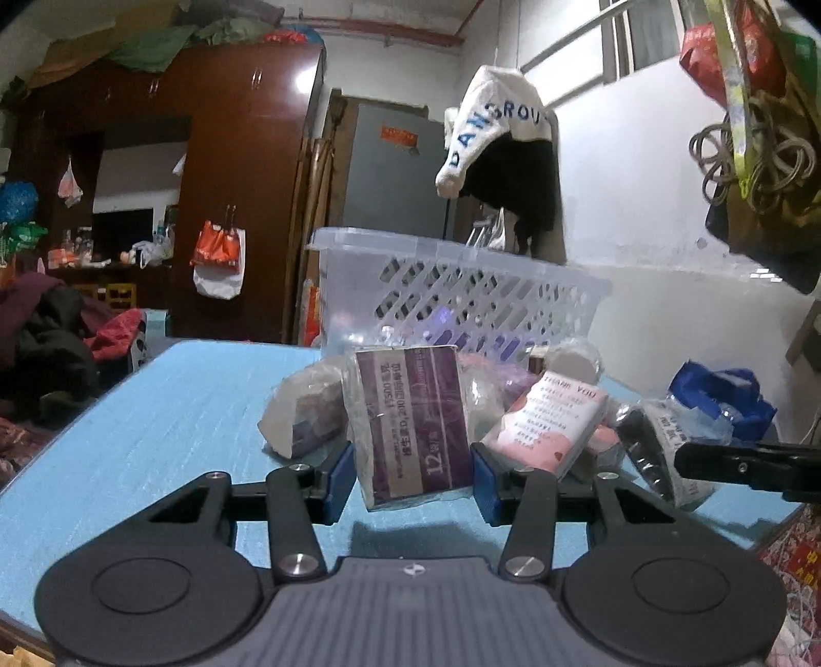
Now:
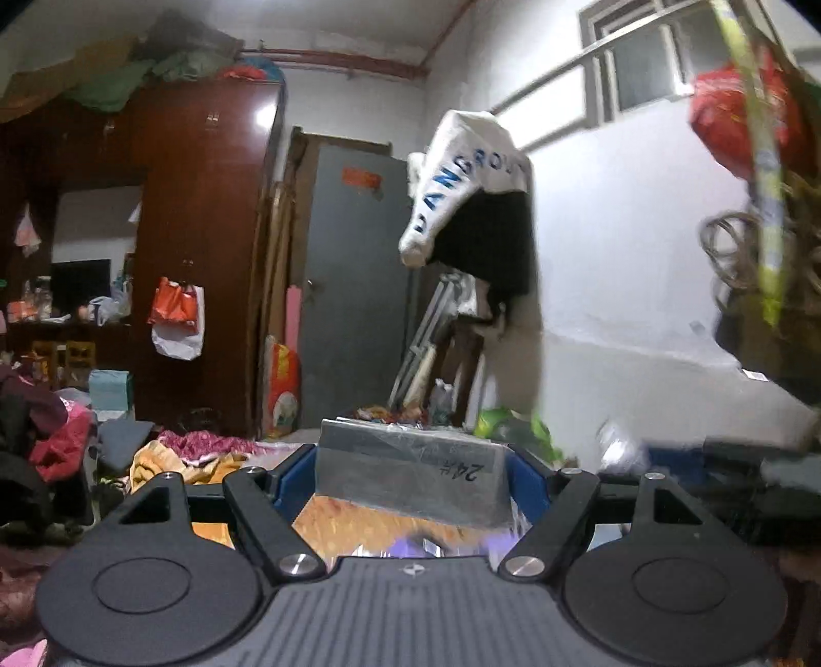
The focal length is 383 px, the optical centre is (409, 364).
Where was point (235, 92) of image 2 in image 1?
[277, 54]
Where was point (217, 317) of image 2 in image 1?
[257, 259]
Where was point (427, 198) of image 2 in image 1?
[460, 137]
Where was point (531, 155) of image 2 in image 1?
[556, 110]
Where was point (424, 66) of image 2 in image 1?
[459, 35]
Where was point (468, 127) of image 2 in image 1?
[498, 80]
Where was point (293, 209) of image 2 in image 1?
[332, 163]
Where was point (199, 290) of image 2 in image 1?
[241, 233]
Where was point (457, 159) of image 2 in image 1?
[488, 106]
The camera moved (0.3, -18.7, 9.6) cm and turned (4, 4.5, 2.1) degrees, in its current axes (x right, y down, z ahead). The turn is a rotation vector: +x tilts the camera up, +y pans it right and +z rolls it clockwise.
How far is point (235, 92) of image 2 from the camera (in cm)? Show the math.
Same point in image 1: (277, 54)
Lens distortion: too large to triangulate
Depth by eye ≈ 176.9 cm
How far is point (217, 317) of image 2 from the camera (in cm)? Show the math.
Same point in image 1: (257, 259)
Lens distortion: too large to triangulate
Depth by eye ≈ 205.6 cm
